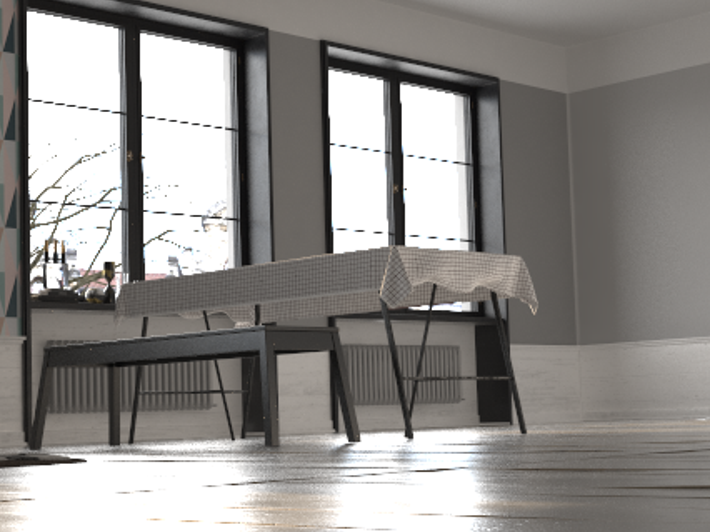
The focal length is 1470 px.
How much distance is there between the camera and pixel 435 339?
10900mm

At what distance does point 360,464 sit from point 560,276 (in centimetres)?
854

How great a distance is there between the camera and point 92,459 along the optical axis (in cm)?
452

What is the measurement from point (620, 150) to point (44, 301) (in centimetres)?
504

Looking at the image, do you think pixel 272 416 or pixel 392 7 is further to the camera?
pixel 392 7

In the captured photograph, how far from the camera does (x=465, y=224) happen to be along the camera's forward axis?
1136 cm

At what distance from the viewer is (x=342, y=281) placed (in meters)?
6.14

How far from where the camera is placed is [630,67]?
11394 millimetres

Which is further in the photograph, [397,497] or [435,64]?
[435,64]

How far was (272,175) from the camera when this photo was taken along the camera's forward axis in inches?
375

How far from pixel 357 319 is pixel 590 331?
2399mm

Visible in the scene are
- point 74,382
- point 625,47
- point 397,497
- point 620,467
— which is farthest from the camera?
point 625,47

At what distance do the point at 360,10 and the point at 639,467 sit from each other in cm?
804

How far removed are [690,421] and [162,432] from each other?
3.29 m

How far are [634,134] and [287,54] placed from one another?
3.07 meters

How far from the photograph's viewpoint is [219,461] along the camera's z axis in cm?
378

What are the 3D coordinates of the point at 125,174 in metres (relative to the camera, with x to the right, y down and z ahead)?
(-1.39, -0.55, 8.99)

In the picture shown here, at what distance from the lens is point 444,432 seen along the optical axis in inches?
303

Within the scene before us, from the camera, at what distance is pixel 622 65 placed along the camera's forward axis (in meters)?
11.5

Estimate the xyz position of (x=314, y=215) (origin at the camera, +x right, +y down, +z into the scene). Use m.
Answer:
(-0.27, -0.33, 9.77)

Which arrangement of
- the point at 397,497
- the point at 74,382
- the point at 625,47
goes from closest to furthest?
the point at 397,497
the point at 74,382
the point at 625,47

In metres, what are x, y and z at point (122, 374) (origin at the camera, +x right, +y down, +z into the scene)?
(-1.39, 0.65, 8.85)

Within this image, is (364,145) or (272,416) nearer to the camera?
(272,416)
